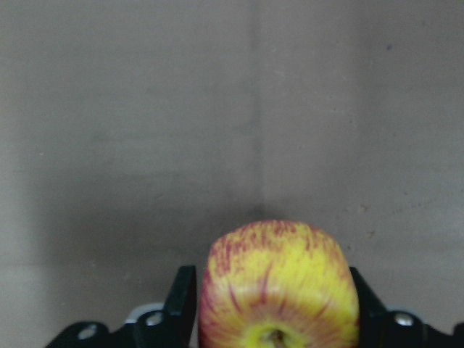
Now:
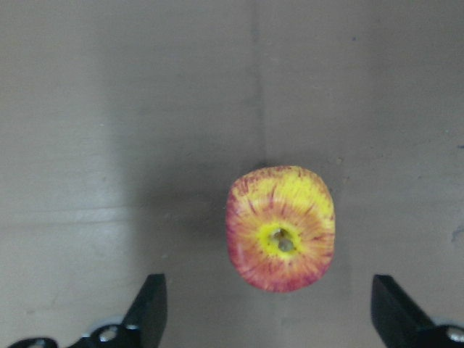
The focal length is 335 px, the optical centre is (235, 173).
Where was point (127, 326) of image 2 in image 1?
on the gripper
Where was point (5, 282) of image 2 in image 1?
out of view
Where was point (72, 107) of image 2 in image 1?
out of view
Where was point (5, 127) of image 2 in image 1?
out of view
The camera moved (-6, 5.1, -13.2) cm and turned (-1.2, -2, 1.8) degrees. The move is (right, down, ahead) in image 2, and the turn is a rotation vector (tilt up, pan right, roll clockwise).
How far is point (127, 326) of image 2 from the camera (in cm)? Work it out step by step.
In image 1: it moves with the camera, so can't triangulate
Depth by eye ≈ 11.2 cm
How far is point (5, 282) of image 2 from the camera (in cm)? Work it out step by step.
In image 1: out of view, so can't triangulate
Depth by eye ≈ 26.6 cm
